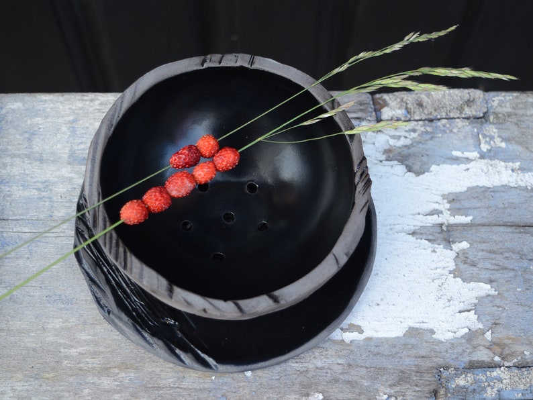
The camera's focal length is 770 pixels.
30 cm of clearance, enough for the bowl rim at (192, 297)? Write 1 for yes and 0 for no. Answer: 1
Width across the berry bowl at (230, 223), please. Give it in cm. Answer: 14.9 cm
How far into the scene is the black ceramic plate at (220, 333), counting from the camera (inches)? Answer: 15.4 in
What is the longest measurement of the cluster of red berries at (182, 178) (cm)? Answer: 6.5 cm
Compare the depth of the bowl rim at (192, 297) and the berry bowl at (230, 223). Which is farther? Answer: The berry bowl
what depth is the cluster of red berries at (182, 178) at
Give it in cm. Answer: 38.1 cm
